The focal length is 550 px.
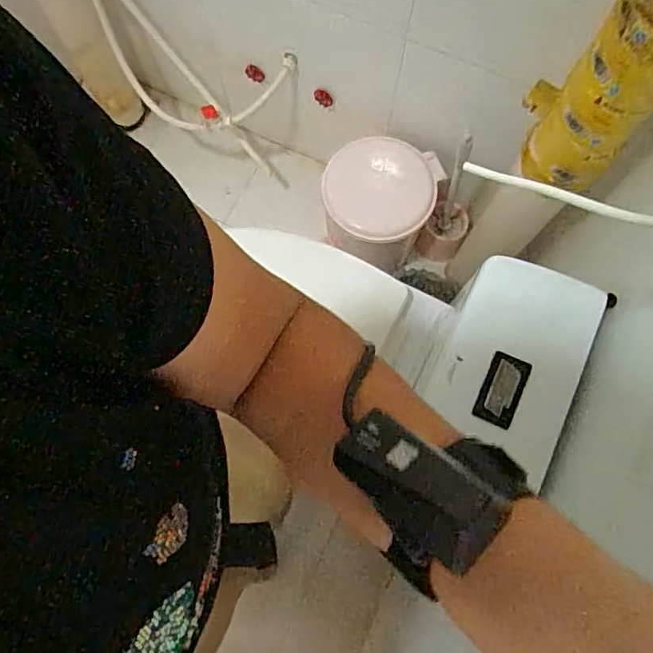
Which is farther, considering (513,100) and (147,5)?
(147,5)

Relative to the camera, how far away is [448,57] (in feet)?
3.536

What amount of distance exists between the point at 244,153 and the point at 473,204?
61.0cm

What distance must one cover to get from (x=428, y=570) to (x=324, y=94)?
4.056 ft

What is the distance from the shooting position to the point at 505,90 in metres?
1.085

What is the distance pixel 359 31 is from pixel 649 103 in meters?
0.648

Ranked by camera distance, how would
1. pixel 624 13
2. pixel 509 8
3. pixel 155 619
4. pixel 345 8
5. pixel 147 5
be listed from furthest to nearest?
pixel 147 5 > pixel 345 8 > pixel 509 8 > pixel 624 13 > pixel 155 619

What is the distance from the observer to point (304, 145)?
1539 mm

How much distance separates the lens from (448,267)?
147.4cm

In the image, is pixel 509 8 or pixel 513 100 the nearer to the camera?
pixel 509 8

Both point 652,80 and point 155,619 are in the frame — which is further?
point 652,80

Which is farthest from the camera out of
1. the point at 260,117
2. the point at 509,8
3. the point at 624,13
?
the point at 260,117

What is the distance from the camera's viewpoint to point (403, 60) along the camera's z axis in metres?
1.125

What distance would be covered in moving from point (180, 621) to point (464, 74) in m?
1.110

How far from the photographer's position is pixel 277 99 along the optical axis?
1369mm

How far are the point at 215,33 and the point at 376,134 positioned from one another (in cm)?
44.4

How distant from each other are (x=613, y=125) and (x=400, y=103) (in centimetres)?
62.4

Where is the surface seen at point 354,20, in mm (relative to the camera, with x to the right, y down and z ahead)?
(56, -618, 1079)

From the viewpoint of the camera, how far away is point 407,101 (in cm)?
122.0

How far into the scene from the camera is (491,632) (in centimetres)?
24.1

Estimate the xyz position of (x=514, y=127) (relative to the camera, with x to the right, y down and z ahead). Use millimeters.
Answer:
(390, -417, 1139)

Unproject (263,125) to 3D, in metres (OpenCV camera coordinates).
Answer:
(-0.178, -0.569, 1.520)

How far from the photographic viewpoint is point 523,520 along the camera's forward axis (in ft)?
0.808
